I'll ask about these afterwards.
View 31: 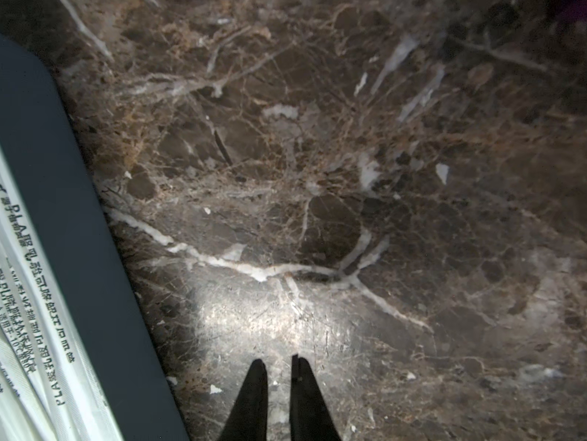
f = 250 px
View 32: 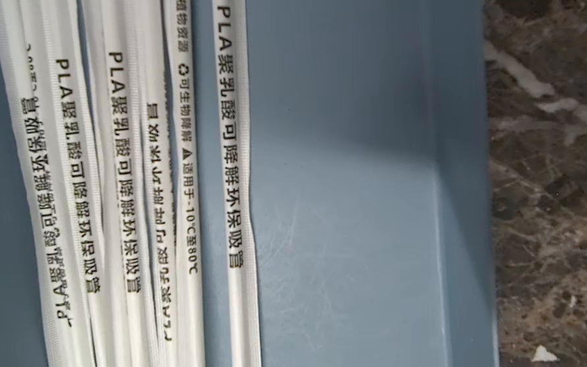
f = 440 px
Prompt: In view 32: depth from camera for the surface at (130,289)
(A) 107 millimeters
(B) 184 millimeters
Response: B

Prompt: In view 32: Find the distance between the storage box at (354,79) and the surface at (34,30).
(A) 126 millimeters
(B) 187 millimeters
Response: A

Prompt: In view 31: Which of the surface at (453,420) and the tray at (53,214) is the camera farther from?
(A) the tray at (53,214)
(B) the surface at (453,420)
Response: B

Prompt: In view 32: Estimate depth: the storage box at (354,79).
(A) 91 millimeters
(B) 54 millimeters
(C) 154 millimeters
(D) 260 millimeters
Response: C

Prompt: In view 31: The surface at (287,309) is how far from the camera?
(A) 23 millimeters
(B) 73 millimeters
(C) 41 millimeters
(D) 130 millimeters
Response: D

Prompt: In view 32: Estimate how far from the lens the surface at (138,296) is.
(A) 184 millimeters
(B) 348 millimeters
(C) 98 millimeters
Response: A

